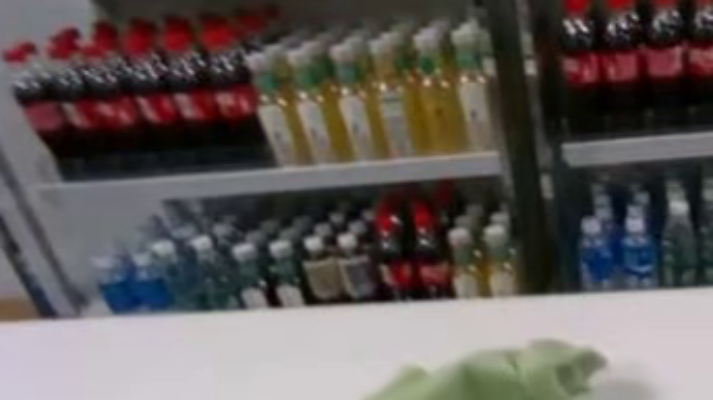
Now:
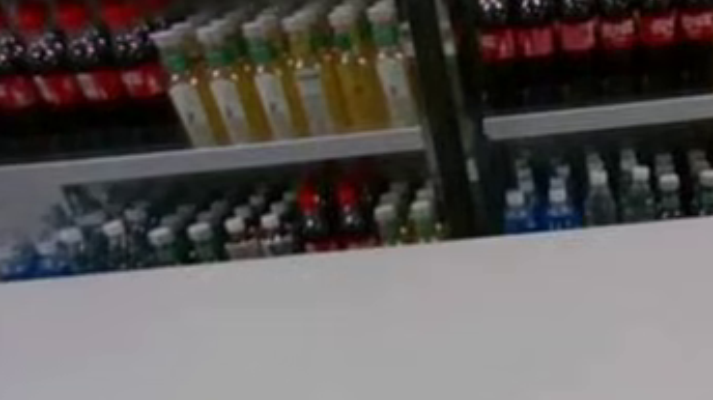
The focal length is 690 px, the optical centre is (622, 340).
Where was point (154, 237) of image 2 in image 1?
[238, 253]
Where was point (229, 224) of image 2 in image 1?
[308, 243]
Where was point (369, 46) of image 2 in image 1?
[452, 69]
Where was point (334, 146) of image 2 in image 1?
[413, 168]
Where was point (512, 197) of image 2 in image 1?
[588, 225]
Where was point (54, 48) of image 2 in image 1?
[158, 69]
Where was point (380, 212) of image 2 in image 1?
[454, 235]
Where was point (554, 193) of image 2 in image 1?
[631, 223]
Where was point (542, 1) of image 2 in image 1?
[629, 24]
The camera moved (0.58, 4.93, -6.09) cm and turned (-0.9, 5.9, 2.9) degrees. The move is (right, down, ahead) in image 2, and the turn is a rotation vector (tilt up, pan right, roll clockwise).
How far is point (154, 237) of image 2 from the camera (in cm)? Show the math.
In image 1: (238, 253)
Lens distortion: small
Without the rotation = (238, 253) rotated by (0.9, -5.9, -2.9) degrees = (133, 259)
Disparity in y = 259 - 237 = 22 px
Pixels from centre = 259 - 340 = -81 px
Depth = (focal length · move down - pixels from centre · move ahead) / disparity = (690 · 4.93 - (-81) · (-6.09)) / 22 = (3401.7 - 493.29) / 22 = 2908.41 / 22 = 132.2 cm
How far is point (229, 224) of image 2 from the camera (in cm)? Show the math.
In image 1: (308, 243)
Lens distortion: small
Without the rotation = (308, 243) rotated by (0.9, -5.9, -2.9) degrees = (212, 245)
Disparity in y = 245 - 224 = 21 px
Pixels from centre = 245 - 340 = -95 px
Depth = (focal length · move down - pixels from centre · move ahead) / disparity = (690 · 4.93 - (-95) · (-6.09)) / 21 = (3401.7 - 578.55) / 21 = 2823.15 / 21 = 134.4 cm
